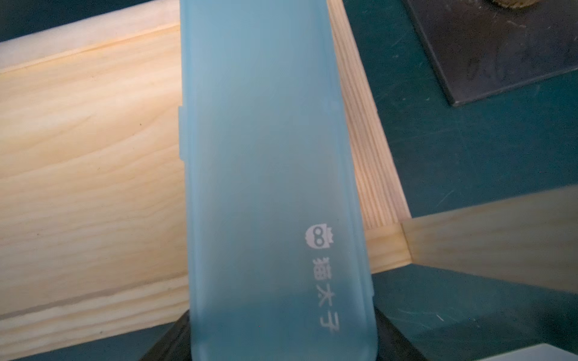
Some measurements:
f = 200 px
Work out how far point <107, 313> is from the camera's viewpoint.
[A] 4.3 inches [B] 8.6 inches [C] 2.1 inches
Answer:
[A] 4.3 inches
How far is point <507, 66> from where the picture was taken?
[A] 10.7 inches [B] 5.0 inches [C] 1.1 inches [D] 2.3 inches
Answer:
[B] 5.0 inches
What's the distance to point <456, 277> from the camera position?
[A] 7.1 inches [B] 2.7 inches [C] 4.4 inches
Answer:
[C] 4.4 inches
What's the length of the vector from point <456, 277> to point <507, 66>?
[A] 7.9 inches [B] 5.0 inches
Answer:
[B] 5.0 inches
